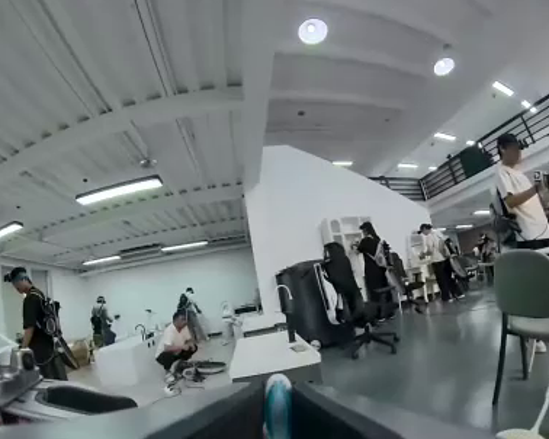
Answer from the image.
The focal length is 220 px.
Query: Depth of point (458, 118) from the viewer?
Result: 537.4 centimetres
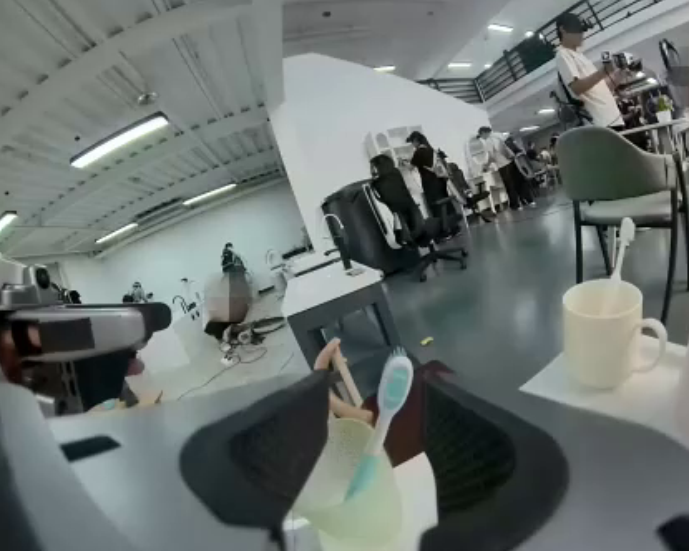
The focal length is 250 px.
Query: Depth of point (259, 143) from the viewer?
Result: 427.4 centimetres
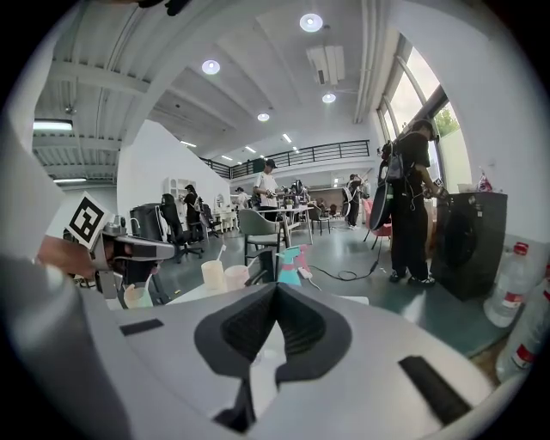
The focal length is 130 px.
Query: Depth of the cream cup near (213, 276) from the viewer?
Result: 44.4 centimetres
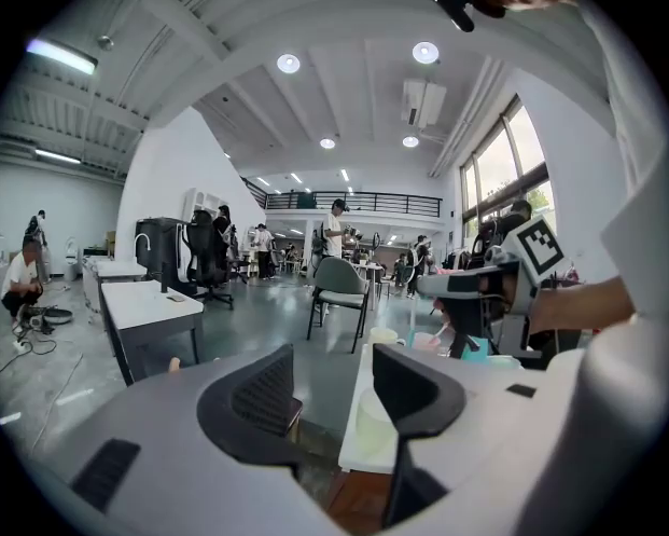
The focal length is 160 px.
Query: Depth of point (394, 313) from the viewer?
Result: 255.2 centimetres
